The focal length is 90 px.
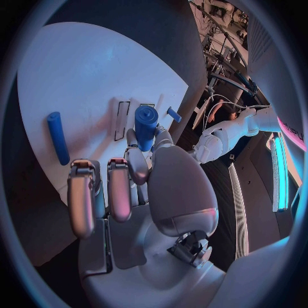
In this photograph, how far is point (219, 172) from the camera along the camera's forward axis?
1.809 metres

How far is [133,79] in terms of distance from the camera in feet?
0.333

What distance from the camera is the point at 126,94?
0.108 meters

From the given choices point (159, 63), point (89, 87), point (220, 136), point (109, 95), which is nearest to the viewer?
point (89, 87)

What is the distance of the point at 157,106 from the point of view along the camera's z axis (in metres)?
0.185

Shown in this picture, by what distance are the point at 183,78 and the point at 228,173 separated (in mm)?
3129

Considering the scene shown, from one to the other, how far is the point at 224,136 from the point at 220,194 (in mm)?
1718

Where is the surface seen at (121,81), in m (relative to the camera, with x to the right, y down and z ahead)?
(-0.039, -0.074, 0.090)

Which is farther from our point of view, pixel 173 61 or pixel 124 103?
pixel 173 61

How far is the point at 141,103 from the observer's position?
141 mm

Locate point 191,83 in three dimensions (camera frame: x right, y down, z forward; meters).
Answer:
(0.156, -0.221, 0.275)

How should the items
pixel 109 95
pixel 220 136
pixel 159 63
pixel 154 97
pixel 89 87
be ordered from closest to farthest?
pixel 89 87 → pixel 109 95 → pixel 159 63 → pixel 154 97 → pixel 220 136

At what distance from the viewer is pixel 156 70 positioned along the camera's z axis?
0.121 metres

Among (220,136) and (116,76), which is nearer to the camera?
(116,76)

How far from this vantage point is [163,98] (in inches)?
7.40

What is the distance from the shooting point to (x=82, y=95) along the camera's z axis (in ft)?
0.211

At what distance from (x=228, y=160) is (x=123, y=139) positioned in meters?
3.424

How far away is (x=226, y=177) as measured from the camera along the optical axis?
187.0 centimetres

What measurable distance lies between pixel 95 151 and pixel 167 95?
18.2 cm

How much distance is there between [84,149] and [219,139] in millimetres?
389

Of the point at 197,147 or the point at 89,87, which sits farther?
the point at 197,147

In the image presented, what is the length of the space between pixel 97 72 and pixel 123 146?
0.127 meters

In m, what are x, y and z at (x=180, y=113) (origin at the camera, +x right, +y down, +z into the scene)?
(0.134, -0.151, 0.371)
